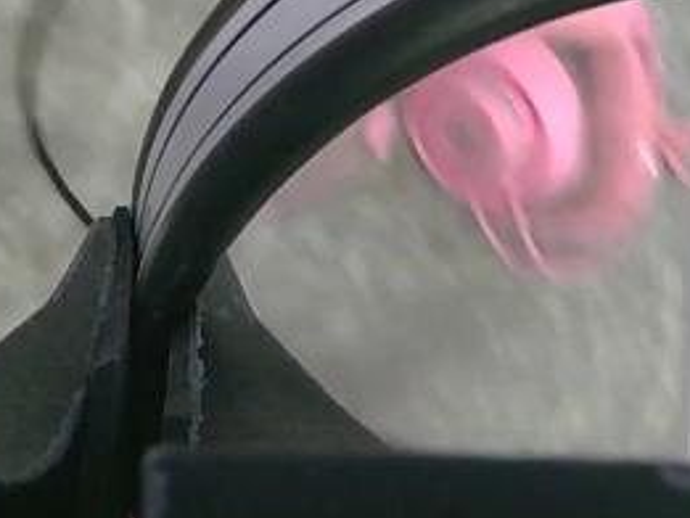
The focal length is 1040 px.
The point at column 413, row 347 or the point at column 519, row 3: which one is farther away from the camera?
the point at column 413, row 347

How far is the point at column 508, row 440 from where the picture was taken?
71.3 centimeters

What distance is the point at column 440, row 418 from the camera at?
67.3 centimeters

Next: the point at column 553, row 511 or the point at column 307, row 175, which is closer to the camera?
the point at column 553, row 511

Let me know the depth of the point at column 477, row 178.
59.5 centimeters

If you stretched a string from the point at column 553, row 511 straight to the point at column 307, row 175, how long would it be?
55.5 centimeters

